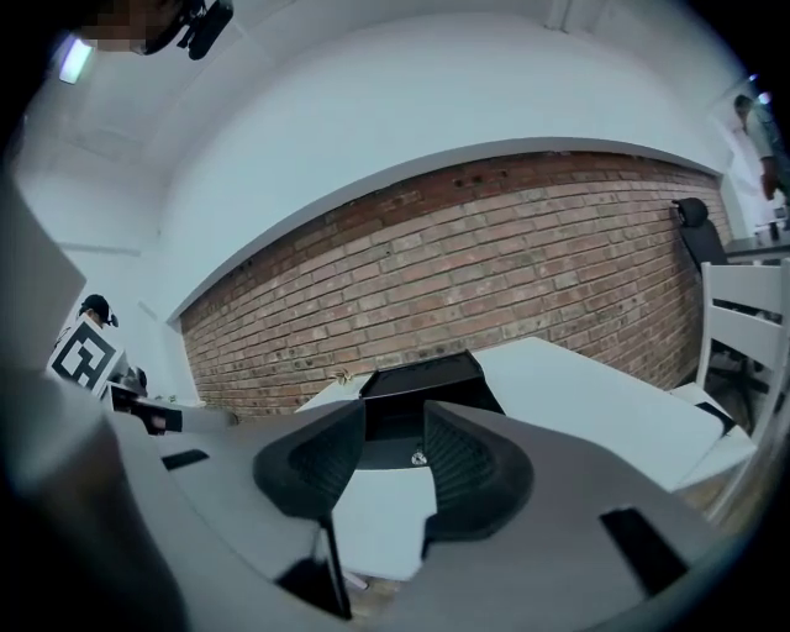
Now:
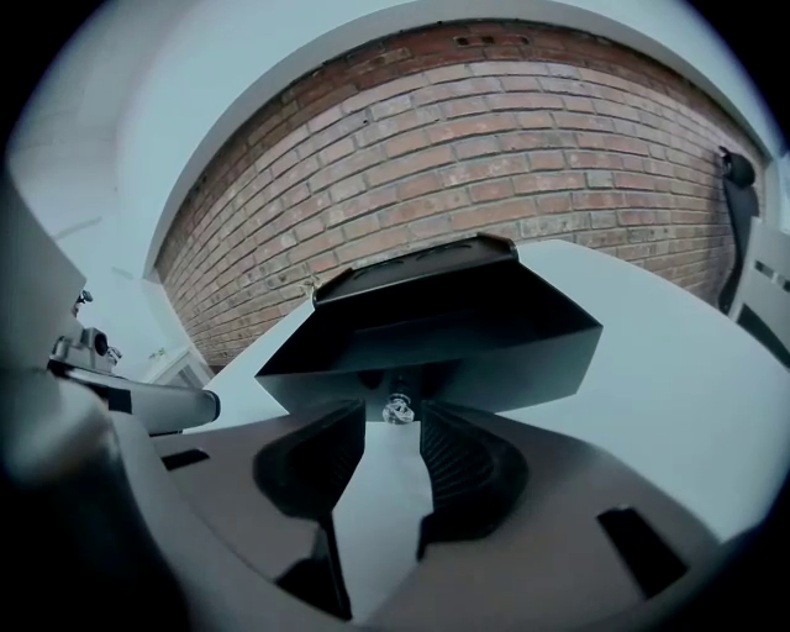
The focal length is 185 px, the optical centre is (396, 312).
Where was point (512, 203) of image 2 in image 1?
[495, 313]
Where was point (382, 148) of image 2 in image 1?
[399, 275]
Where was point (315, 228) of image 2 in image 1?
[344, 328]
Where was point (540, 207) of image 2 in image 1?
[517, 314]
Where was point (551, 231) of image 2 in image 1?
[527, 330]
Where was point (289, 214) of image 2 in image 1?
[323, 313]
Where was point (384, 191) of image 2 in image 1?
[400, 307]
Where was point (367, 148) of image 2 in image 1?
[388, 274]
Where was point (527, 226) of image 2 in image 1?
[508, 329]
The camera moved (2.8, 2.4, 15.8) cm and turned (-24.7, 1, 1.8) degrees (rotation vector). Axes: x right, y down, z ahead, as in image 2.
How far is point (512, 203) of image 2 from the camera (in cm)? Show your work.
Match in image 1: (495, 313)
Lens distortion: too large to triangulate
Depth by eye ~ 39.3 cm
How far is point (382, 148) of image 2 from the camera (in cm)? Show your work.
Match in image 1: (399, 275)
Lens distortion: too large to triangulate
Depth by eye ~ 39.1 cm
